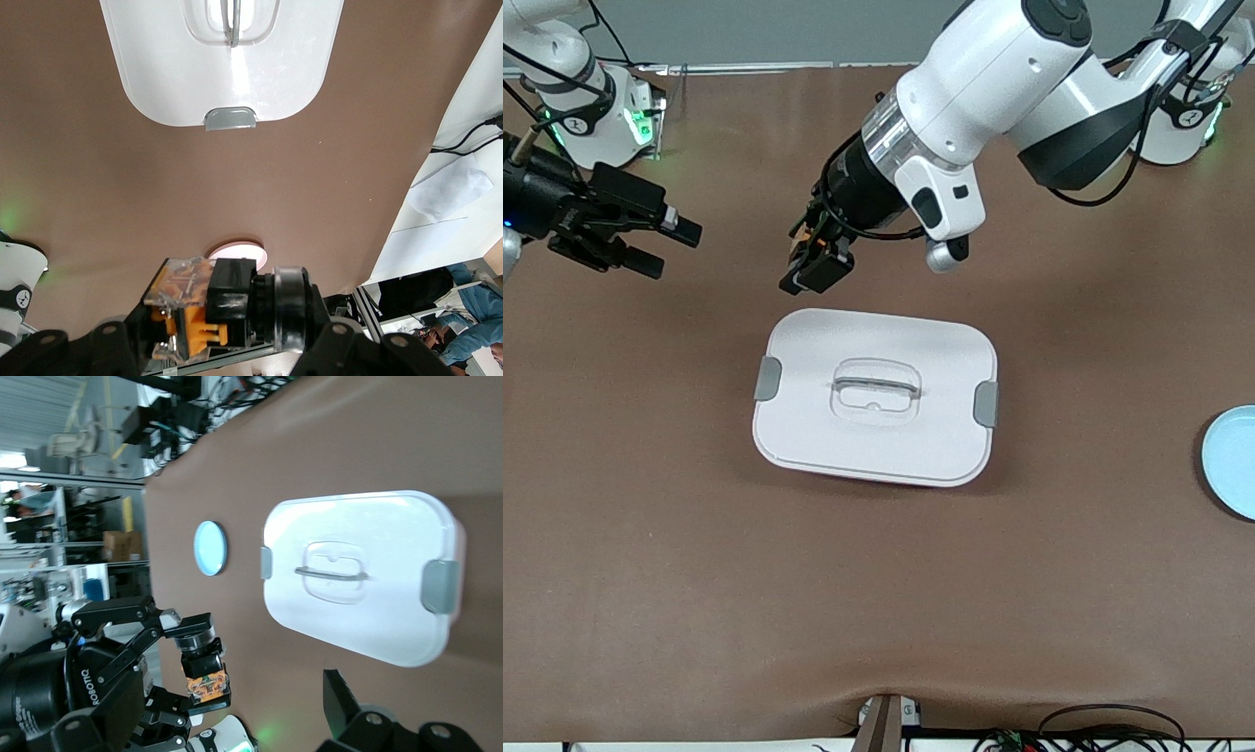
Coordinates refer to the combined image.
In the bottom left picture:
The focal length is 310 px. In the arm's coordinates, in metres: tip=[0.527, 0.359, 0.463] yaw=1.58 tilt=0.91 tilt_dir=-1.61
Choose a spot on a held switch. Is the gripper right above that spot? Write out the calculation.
Held switch: pixel (206, 676)
Spot straight below the gripper: (454, 599)
Offset right in the picture ≈ -0.099 m
Offset up in the picture ≈ -0.048 m
Picture right, in the arm's axes = (cos(yaw), sin(yaw)) = (cos(1.58), sin(1.58)) = (-0.009, 1.000)
Picture up, in the arm's axes = (-sin(yaw), cos(yaw)) = (-1.000, -0.009)
Move = offset right × picture right + offset up × picture up = -0.099 × (-0.009, 1.000) + (-0.048) × (-1.000, -0.009) = (0.049, -0.099) m
Goal = tip + move = (0.527, 0.359) + (0.049, -0.099) = (0.576, 0.260) m
Length of the move = √(0.049² + (-0.099)²) = 0.110 m
Lined up (within 0.02 m)? 0.110 ≥ 0.02, so no
